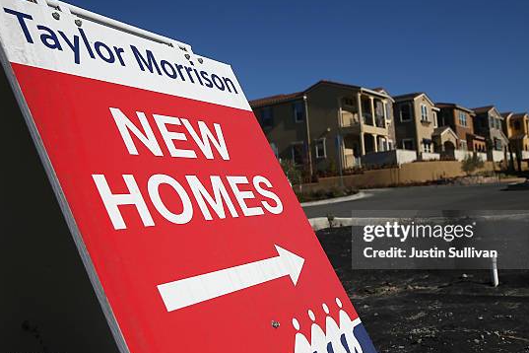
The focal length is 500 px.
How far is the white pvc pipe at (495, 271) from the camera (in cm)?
600.0
